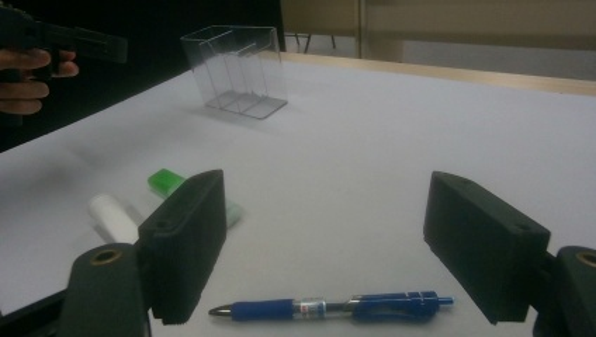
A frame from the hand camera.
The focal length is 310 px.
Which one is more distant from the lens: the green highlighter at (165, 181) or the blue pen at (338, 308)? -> The green highlighter is further away.
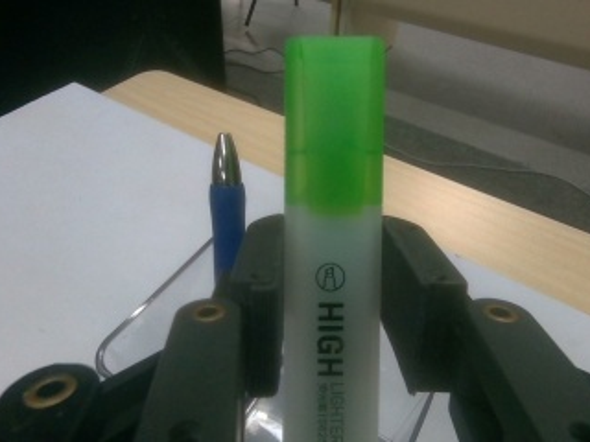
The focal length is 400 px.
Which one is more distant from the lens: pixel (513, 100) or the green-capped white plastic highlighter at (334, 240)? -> Pixel (513, 100) is further away.
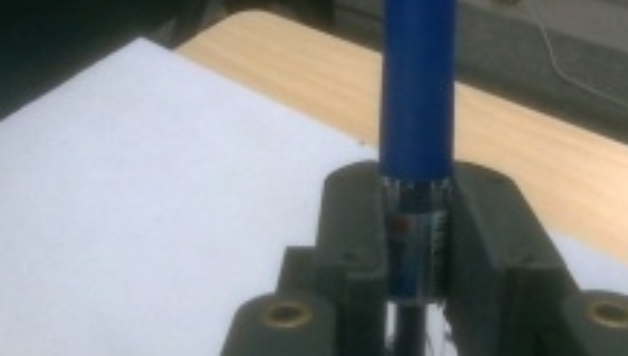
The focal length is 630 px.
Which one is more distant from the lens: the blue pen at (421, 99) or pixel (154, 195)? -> Pixel (154, 195) is further away.
